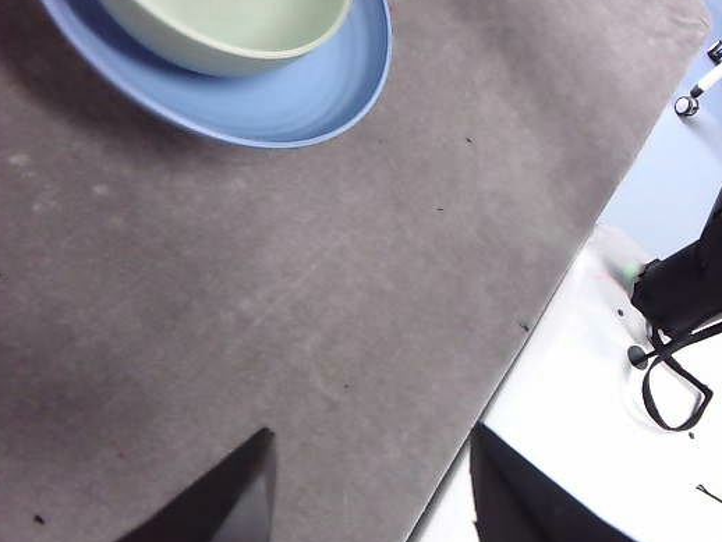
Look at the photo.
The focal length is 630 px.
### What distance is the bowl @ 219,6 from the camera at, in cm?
41.2 centimetres

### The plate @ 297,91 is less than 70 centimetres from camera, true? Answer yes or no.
yes

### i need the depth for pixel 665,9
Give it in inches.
30.2 inches

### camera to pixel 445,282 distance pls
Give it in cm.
44.5 centimetres

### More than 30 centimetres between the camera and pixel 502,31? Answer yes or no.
yes

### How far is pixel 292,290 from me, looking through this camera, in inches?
15.4 inches

